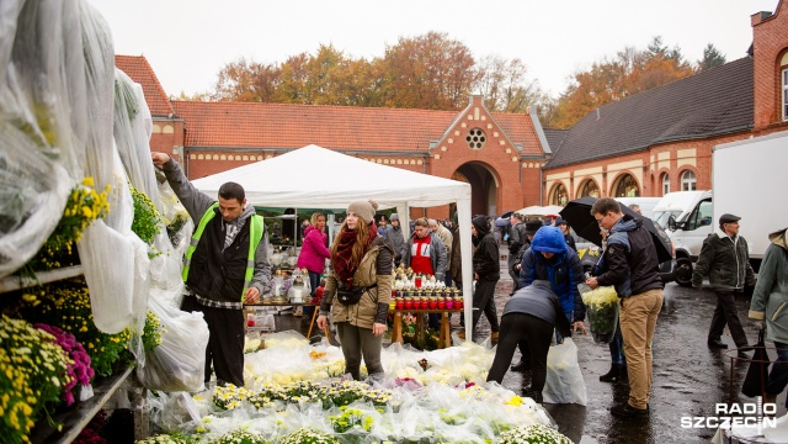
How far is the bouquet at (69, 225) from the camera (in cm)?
202.5
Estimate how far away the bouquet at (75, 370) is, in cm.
240.2
